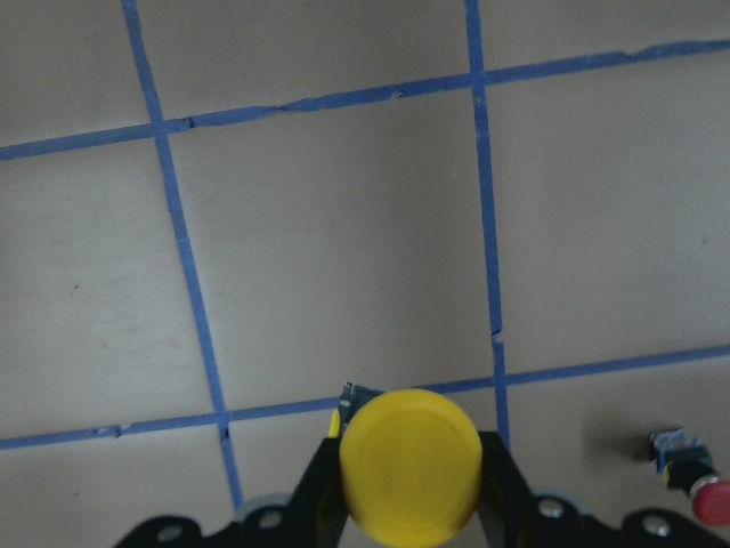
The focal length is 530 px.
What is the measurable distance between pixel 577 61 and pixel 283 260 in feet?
0.87

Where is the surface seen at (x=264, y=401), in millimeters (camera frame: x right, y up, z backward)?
(-88, -109, -454)

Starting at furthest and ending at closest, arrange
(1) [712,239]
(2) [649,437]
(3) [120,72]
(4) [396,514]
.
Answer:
(2) [649,437], (1) [712,239], (3) [120,72], (4) [396,514]

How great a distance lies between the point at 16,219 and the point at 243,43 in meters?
0.23

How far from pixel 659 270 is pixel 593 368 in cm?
9.6

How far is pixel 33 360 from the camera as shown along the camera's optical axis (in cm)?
44.5

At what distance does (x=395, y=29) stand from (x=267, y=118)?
0.11m

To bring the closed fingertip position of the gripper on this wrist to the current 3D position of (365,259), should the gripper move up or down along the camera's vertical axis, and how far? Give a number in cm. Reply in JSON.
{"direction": "up", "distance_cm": 6.9}

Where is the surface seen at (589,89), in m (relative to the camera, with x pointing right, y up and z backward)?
(0.163, 0.135, -0.389)

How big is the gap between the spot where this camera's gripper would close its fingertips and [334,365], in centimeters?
28.9

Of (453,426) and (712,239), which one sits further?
(712,239)

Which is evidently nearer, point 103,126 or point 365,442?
point 365,442

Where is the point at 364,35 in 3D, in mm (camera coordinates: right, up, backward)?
(-2, 171, -380)

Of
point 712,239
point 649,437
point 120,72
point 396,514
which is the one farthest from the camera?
point 649,437

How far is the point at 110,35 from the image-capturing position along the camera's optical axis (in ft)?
1.25

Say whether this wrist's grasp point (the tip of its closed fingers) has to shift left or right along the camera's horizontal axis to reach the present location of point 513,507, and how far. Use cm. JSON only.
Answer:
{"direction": "right", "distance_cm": 2.0}

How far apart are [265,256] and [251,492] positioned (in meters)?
0.22

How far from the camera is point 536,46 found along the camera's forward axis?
1.252 ft

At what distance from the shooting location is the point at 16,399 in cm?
45.4

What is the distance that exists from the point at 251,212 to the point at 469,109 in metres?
0.18

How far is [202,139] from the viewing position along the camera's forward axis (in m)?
0.40

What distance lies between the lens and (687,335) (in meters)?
0.44

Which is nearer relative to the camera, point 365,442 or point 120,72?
point 365,442

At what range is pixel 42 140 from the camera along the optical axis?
0.40 meters

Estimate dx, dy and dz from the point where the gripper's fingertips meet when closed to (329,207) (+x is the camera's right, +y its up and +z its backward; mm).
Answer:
(-42, 110, -252)

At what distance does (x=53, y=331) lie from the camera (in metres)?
0.44

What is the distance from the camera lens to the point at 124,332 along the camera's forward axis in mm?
439
